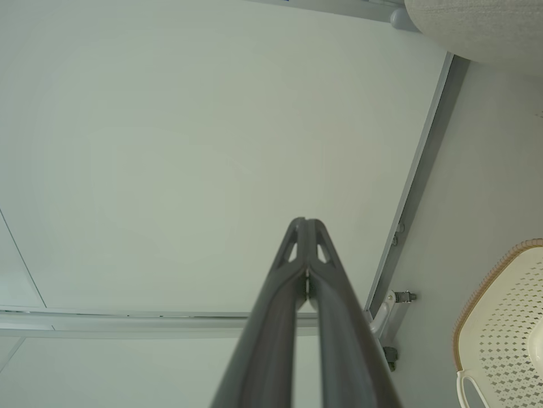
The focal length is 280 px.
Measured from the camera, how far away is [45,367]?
85.7cm

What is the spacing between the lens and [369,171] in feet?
2.52

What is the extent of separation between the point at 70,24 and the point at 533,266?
977 mm

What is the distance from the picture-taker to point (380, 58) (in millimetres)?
622

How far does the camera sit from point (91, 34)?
62.8 centimetres

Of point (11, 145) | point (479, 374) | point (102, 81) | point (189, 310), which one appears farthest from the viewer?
point (189, 310)

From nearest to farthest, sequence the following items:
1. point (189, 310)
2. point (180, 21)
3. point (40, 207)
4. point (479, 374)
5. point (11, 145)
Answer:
point (479, 374) < point (180, 21) < point (11, 145) < point (40, 207) < point (189, 310)

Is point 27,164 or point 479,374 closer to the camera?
point 479,374

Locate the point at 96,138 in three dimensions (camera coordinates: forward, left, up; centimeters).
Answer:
(74.6, 45.0, 16.9)

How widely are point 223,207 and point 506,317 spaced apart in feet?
2.31

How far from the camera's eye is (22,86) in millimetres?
683

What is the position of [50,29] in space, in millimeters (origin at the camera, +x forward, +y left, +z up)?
(623, 487, 383)

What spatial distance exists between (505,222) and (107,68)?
94.8cm

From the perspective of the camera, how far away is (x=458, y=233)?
67.0 centimetres

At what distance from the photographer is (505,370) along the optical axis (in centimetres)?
41.2

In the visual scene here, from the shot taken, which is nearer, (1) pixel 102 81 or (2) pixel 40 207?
(1) pixel 102 81

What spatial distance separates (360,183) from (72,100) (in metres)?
0.77

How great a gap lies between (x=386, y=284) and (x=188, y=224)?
75.1cm

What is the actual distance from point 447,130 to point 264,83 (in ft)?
1.73

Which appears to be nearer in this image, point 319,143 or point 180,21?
point 180,21

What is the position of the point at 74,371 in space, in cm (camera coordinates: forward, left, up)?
(85.0, 58.4, -49.8)

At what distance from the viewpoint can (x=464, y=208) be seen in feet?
2.15

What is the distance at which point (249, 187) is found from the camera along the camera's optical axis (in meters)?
0.81
